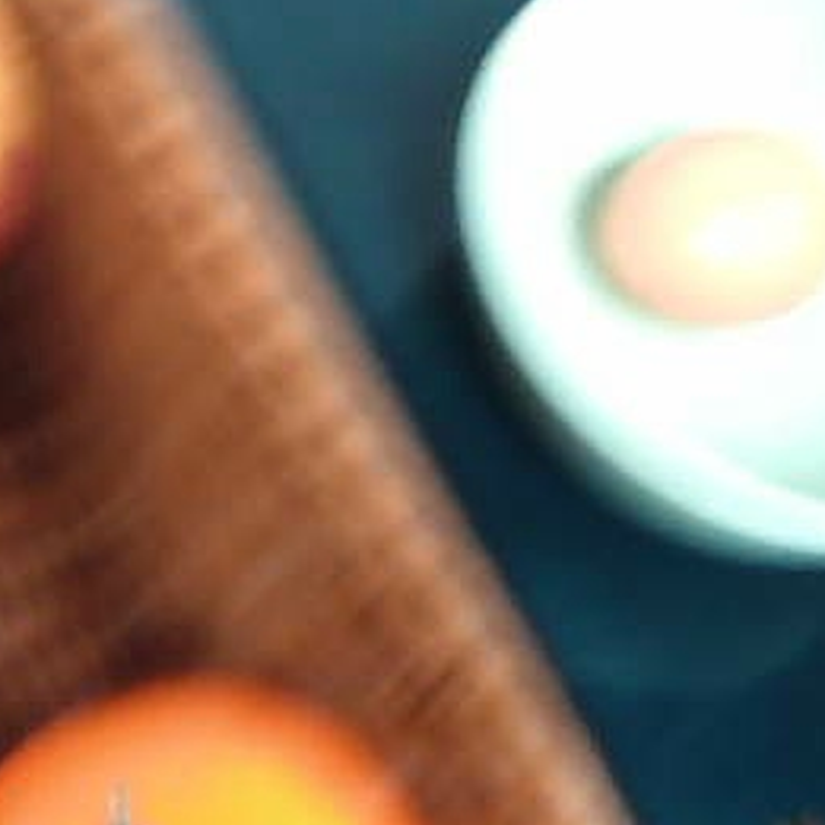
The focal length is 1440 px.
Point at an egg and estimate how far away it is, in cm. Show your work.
Position in the image: (721, 223)
Edges: (717, 131), (717, 322)
Apparent size = 322 − 131 = 191 px
Physical size ≈ 4.4 cm
Depth = focal length × physical size ÷ apparent size = 1440 × 4.4 ÷ 191 = 33.2 cm
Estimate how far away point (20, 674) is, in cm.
26.3
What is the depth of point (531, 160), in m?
0.297
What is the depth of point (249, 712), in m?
0.225
